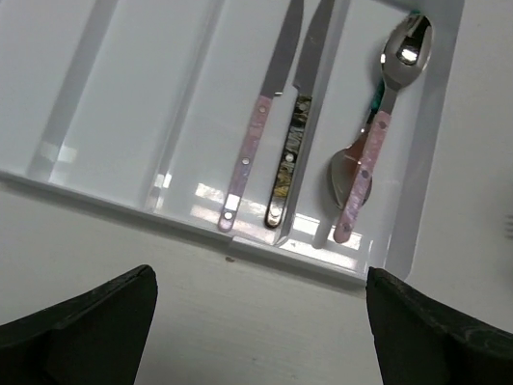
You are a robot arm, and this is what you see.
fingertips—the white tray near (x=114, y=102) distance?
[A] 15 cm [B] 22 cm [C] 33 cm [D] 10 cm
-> B
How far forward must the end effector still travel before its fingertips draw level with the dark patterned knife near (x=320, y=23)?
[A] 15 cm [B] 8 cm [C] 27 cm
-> C
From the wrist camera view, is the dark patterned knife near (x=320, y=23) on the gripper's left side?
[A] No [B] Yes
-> A
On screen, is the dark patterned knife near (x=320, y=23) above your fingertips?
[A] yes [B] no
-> A
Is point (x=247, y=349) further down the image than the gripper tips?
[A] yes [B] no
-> A
